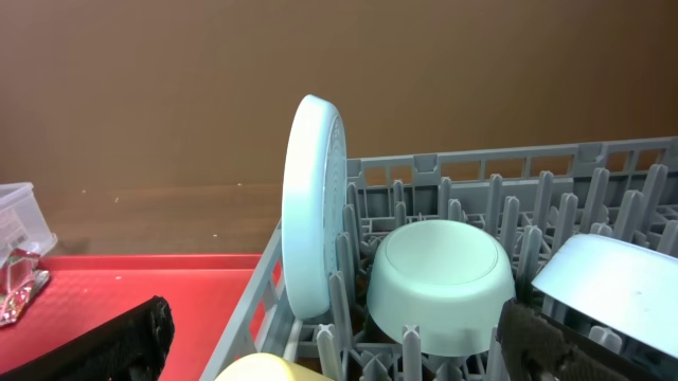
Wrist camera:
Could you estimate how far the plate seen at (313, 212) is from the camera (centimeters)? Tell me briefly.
It's roughly 20.3 cm from the lens.
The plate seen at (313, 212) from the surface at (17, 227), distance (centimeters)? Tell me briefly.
~51.8 cm
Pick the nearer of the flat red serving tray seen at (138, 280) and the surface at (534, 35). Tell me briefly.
Looks like the flat red serving tray seen at (138, 280).
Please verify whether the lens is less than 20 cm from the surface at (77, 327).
Nope
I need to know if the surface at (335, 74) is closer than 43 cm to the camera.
Nope
